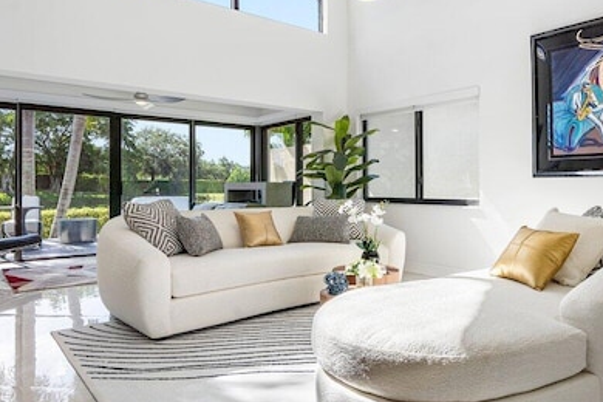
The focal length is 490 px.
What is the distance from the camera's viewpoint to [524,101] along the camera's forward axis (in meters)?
4.20

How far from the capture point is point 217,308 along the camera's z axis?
3541 mm

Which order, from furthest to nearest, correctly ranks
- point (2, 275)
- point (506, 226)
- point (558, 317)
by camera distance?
point (2, 275)
point (506, 226)
point (558, 317)

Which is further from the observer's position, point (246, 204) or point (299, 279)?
point (246, 204)

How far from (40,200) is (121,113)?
1549 millimetres

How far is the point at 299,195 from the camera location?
7.30 meters

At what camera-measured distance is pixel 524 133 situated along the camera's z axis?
4.22m

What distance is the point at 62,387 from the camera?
2641 millimetres

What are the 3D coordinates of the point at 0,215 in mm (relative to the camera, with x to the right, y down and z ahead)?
(-3740, 154, 6694)

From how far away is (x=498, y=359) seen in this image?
160cm

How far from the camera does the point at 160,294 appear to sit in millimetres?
3264

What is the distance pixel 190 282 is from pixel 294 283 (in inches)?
34.1

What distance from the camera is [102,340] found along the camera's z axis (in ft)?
11.0

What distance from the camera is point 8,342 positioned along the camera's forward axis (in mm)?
3413

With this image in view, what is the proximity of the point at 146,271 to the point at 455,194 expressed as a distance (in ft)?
10.5

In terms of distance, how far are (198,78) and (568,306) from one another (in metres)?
4.44

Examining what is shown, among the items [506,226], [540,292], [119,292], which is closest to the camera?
[540,292]

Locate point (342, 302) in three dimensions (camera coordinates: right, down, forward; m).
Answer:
(0.19, 0.44, 2.20)

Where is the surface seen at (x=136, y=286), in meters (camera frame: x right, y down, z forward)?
(-1.01, 0.53, 3.26)

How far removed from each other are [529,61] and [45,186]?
620 cm

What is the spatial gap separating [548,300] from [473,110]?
2.93 metres

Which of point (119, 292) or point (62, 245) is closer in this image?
point (119, 292)

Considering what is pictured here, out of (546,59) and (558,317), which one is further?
(546,59)
